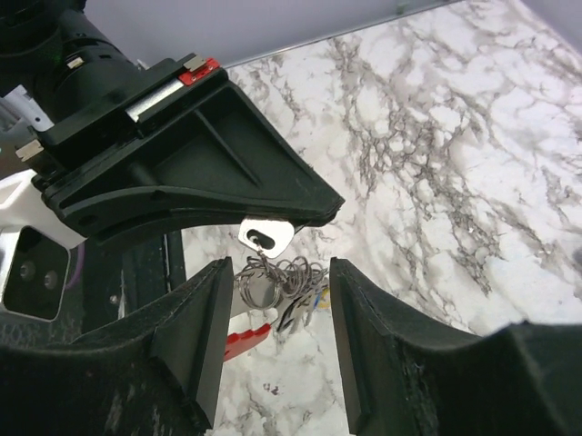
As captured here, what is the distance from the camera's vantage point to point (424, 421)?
5.1 cm

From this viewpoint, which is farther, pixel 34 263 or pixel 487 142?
pixel 487 142

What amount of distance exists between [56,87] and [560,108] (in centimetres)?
66.4

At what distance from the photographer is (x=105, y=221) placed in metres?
0.162

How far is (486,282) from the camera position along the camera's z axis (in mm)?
449

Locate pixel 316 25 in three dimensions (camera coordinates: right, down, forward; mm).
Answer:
(46, -406, 738)

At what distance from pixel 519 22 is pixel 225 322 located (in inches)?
31.14

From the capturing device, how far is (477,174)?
0.520 m

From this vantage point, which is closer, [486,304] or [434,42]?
[486,304]

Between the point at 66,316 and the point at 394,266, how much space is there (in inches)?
18.49

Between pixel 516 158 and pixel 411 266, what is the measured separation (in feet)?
0.780

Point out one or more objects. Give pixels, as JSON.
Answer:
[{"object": "dangling keys", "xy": [286, 277]}]

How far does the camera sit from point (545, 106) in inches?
21.94

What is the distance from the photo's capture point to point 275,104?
64.2 centimetres

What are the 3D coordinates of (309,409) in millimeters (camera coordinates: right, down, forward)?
(18, 221, 414)

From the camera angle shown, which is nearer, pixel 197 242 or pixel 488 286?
pixel 488 286

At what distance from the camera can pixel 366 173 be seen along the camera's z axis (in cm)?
54.8

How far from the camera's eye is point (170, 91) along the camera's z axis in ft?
0.535
